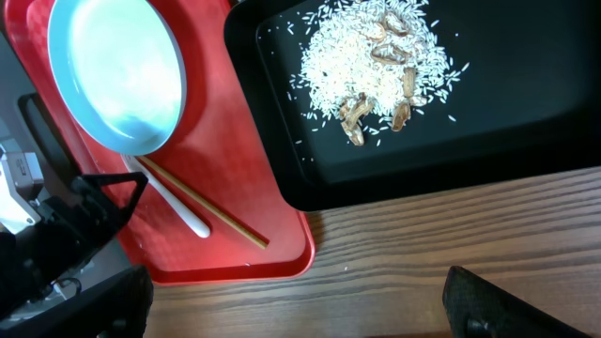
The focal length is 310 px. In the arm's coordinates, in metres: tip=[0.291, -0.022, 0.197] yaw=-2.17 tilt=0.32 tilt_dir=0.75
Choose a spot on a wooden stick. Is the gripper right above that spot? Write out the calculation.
Wooden stick: at (167, 176)
Where the gripper would land: (367, 132)
Offset right in the picture ≈ -0.235 m
Offset up in the picture ≈ -0.074 m
Picture right, in the arm's axes = (cos(yaw), sin(yaw)) = (cos(-2.17), sin(-2.17)) = (-0.564, -0.826)
Picture up, in the arm's axes = (-sin(yaw), cos(yaw)) = (0.826, -0.564)
Move = offset right · picture right + offset up · picture up = -0.235 · (-0.564, -0.826) + (-0.074) · (0.826, -0.564) = (0.071, 0.236) m
Target = tip + move = (0.291, -0.022) + (0.071, 0.236) = (0.362, 0.214) m
Length of the move = √(0.071² + 0.236²) = 0.246 m
Lined up (within 0.02 m)? 0.246 ≥ 0.02, so no
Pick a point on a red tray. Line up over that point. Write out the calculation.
Red tray: at (211, 154)
Where the gripper would land: (367, 132)
Offset right in the picture ≈ -0.171 m
Offset up in the picture ≈ -0.040 m
Picture right, in the arm's axes = (cos(yaw), sin(yaw)) = (cos(-2.17), sin(-2.17)) = (-0.564, -0.826)
Picture up, in the arm's axes = (-sin(yaw), cos(yaw)) = (0.826, -0.564)
Move = offset right · picture right + offset up · picture up = -0.171 · (-0.564, -0.826) + (-0.040) · (0.826, -0.564) = (0.063, 0.164) m
Target = tip + move = (0.291, -0.022) + (0.063, 0.164) = (0.354, 0.142) m
Length of the move = √(0.063² + 0.164²) = 0.176 m
Lined up before the move (within 0.02 m)? 0.176 ≥ 0.02, so no
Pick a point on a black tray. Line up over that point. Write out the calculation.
Black tray: at (524, 132)
Where the gripper would land: (367, 132)
Offset right in the picture ≈ 0.121 m
Offset up in the picture ≈ 0.010 m
Picture right, in the arm's axes = (cos(yaw), sin(yaw)) = (cos(-2.17), sin(-2.17)) = (-0.564, -0.826)
Picture up, in the arm's axes = (-sin(yaw), cos(yaw)) = (0.826, -0.564)
Move = offset right · picture right + offset up · picture up = 0.121 · (-0.564, -0.826) + 0.010 · (0.826, -0.564) = (-0.060, -0.106) m
Target = tip + move = (0.291, -0.022) + (-0.060, -0.106) = (0.231, -0.128) m
Length of the move = √((-0.060)² + (-0.106)²) = 0.122 m
Lined up before the move (within 0.02 m)? 0.122 ≥ 0.02, so no
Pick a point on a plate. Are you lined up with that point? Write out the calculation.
Plate: at (114, 50)
Where the gripper would land: (367, 132)
Offset right in the picture ≈ -0.281 m
Offset up in the picture ≈ 0.072 m
Picture right, in the arm's axes = (cos(yaw), sin(yaw)) = (cos(-2.17), sin(-2.17)) = (-0.564, -0.826)
Picture up, in the arm's axes = (-sin(yaw), cos(yaw)) = (0.826, -0.564)
Move = offset right · picture right + offset up · picture up = -0.281 · (-0.564, -0.826) + 0.072 · (0.826, -0.564) = (0.218, 0.191) m
Target = tip + move = (0.291, -0.022) + (0.218, 0.191) = (0.509, 0.169) m
Length of the move = √(0.218² + 0.191²) = 0.290 m
Lined up (within 0.02 m)? 0.290 ≥ 0.02, so no
